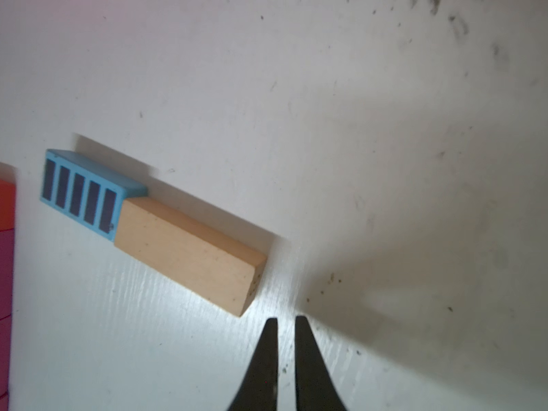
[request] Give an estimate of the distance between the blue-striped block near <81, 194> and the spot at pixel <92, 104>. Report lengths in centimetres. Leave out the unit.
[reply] 4.9
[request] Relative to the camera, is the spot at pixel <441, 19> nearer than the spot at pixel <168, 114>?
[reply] yes
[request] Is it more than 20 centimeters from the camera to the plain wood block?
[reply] no
